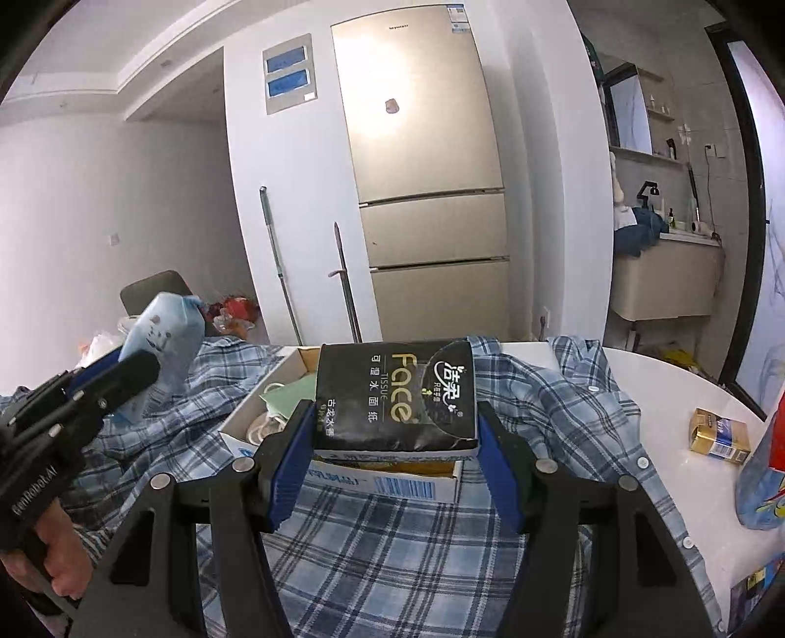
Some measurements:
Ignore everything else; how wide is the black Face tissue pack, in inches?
2.4 inches
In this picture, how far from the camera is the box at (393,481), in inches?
8.4 inches
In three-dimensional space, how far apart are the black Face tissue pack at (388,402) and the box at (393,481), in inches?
5.4 inches
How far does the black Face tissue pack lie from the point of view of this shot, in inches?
4.4 inches
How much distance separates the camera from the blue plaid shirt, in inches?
6.7 inches
